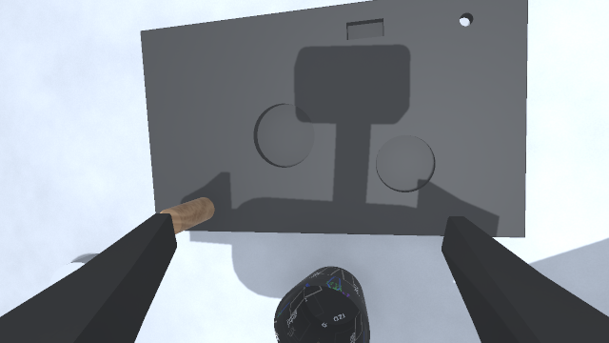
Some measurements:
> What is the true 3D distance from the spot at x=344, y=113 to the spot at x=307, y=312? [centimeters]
Approx. 12.3 cm
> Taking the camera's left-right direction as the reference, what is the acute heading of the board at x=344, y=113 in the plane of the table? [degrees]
Approx. 3°
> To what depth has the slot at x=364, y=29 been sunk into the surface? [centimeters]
Approx. 0.6 cm
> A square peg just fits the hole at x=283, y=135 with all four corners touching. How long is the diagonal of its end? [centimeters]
Approx. 3.8 cm
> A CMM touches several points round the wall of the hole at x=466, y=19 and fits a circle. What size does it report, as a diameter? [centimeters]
Approx. 0.6 cm
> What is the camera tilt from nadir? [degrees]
Approx. 15°
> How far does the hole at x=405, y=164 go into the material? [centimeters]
Approx. 0.6 cm
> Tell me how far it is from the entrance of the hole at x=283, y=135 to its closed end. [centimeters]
Approx. 0.6 cm
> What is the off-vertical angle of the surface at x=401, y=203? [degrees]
Approx. 90°
